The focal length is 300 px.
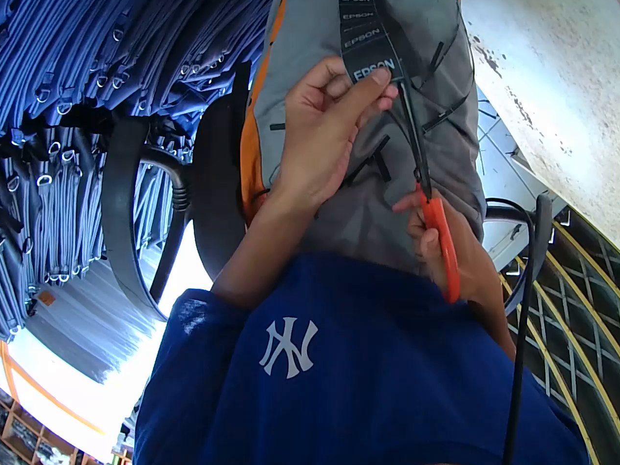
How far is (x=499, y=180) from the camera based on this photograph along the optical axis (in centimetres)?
86.8

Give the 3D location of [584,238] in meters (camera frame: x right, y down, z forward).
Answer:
(1.052, 0.039, 0.791)

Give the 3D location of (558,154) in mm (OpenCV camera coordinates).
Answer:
(501, -156, 439)

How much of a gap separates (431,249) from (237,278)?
0.188 meters

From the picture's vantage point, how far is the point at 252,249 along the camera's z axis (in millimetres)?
277

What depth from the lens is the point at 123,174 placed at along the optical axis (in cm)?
28.7

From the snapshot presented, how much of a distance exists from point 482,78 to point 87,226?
930mm

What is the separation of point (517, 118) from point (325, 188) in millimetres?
579

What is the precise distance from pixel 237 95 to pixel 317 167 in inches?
10.47

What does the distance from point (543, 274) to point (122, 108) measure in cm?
137.3

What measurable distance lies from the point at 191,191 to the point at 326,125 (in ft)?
1.108

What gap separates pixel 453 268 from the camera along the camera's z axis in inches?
8.47

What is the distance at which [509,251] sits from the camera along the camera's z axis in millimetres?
1020

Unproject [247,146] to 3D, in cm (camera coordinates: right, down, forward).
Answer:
(-7.9, -10.5, 35.7)

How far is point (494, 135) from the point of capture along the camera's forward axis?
0.796 m

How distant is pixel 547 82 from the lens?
0.950ft

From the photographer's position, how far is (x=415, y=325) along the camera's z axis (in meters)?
0.256

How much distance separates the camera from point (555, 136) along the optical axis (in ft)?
1.303
